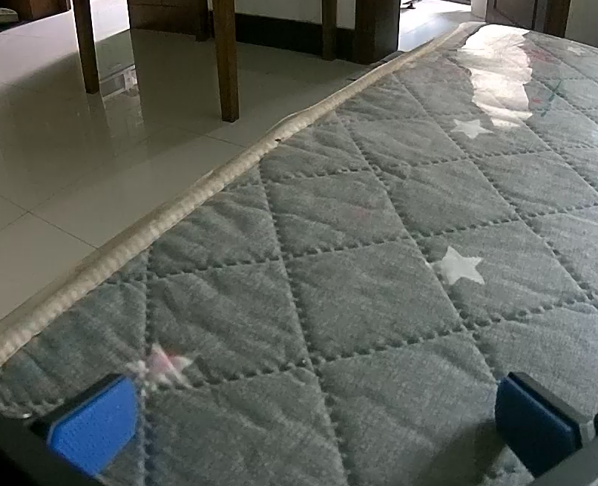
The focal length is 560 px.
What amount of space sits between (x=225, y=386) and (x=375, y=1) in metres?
2.227

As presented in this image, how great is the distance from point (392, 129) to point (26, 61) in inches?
111.68

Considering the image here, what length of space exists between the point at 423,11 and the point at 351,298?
3286 mm

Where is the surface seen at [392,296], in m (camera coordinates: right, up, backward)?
(0.033, -0.019, -0.195)

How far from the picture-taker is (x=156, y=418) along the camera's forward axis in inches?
6.14

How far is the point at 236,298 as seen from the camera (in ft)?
0.643

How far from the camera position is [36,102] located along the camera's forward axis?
206.9 cm

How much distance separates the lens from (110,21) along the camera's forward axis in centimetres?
301.3

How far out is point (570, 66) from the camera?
40.2 cm

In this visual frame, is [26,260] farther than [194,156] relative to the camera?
No

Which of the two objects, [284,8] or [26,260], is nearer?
[26,260]

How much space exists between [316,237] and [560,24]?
6.328ft

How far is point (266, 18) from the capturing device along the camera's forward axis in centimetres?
235.7

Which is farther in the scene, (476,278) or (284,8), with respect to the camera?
(284,8)

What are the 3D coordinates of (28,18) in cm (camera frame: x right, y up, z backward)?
(-184.1, 152.1, -321.4)

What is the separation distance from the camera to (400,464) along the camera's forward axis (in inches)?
5.57

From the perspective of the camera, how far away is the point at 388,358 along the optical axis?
0.565 ft

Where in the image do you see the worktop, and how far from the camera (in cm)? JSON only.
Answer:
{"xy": [381, 245], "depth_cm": 21.8}
